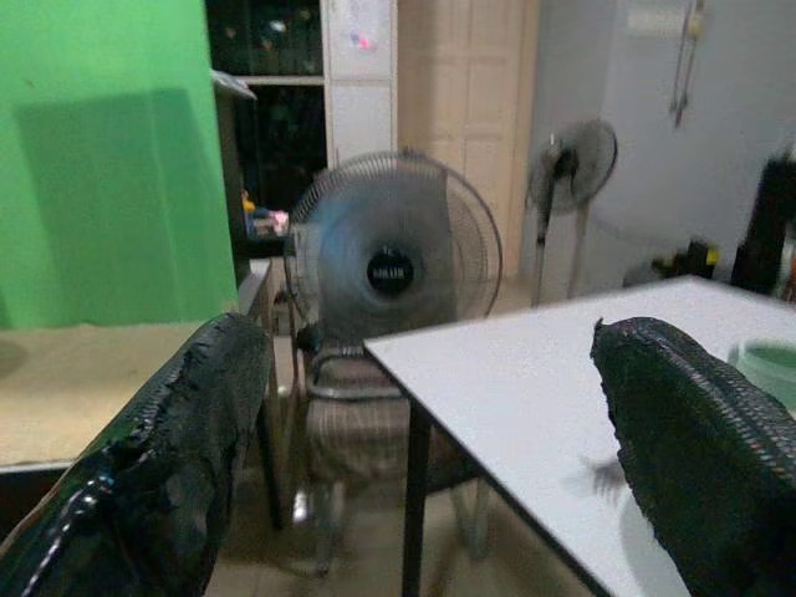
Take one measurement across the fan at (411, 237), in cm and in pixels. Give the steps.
True size ~ 42.8 cm
Endpoints: (286, 265), (491, 220)
Apparent size = sqrt((491 - 286)**2 + (265 - 220)**2) = 210 px
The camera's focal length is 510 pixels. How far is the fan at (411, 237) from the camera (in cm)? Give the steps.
Depth = focal length * true size / apparent size = 510 * 42.8 / 210 = 103.9 cm
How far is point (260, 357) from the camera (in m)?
0.097
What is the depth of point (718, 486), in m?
0.067
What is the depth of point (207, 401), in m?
0.074
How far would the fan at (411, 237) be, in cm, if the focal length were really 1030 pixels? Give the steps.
Depth = focal length * true size / apparent size = 1030 * 42.8 / 210 = 209.9 cm
